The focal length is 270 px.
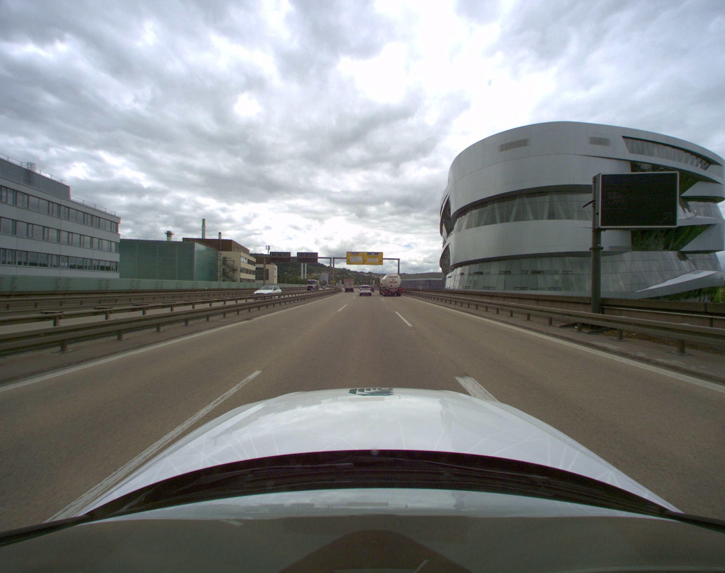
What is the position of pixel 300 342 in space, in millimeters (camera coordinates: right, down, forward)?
(-1883, 1580, 7621)

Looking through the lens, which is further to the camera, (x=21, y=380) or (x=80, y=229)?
(x=80, y=229)

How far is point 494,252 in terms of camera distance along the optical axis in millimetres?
62044

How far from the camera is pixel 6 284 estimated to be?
54.3ft

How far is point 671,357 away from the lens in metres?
5.15

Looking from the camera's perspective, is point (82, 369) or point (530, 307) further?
point (530, 307)

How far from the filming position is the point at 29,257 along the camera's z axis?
35537mm

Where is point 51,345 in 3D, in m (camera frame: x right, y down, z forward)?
(-7.54, 1.42, 6.46)

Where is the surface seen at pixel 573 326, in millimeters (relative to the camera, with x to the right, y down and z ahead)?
(6761, 1365, 8910)

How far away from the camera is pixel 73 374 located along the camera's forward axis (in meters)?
4.94

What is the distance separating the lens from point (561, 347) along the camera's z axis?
6.53 meters

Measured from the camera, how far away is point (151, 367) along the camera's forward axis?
530 centimetres

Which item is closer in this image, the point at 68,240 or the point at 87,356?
the point at 87,356

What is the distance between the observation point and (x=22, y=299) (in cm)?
1641

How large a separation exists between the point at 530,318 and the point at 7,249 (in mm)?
54909

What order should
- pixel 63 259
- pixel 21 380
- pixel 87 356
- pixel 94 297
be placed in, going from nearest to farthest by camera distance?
1. pixel 21 380
2. pixel 87 356
3. pixel 94 297
4. pixel 63 259

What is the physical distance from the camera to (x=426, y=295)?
28509 mm

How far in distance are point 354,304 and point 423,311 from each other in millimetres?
7959

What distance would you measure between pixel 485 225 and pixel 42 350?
6898 centimetres

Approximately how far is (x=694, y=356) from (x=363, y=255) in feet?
182

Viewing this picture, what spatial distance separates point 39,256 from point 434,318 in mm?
53742

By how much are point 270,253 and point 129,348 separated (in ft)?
184

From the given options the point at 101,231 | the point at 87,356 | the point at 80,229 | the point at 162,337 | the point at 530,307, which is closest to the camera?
the point at 87,356
